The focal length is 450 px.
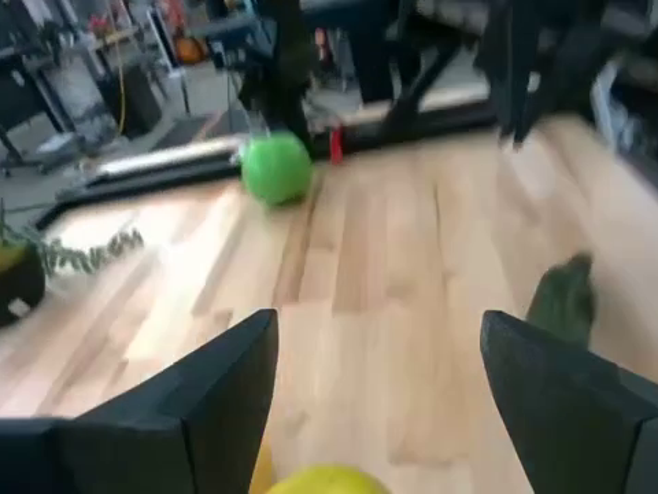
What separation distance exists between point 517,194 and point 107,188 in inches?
23.01

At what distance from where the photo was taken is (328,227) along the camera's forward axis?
48.8cm

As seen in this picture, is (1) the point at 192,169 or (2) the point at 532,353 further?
(1) the point at 192,169

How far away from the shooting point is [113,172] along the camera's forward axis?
2.431 ft

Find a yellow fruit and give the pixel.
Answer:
[325, 479]

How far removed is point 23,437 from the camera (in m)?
0.035

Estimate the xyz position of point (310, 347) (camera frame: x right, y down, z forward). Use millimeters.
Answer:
(-14, 78, 343)

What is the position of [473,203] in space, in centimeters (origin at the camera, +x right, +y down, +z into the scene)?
(15.1, -4.5, 45.9)

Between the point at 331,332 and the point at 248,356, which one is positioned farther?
the point at 331,332

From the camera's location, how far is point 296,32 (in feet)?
1.685

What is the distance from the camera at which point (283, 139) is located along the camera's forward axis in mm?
517

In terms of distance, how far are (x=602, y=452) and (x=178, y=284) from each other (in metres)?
0.446

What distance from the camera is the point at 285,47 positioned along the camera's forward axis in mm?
512

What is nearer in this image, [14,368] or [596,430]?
[596,430]

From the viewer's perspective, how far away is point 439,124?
0.588m

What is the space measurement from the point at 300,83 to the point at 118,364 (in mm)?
371

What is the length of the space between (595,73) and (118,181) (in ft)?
2.172

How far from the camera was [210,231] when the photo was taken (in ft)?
1.780
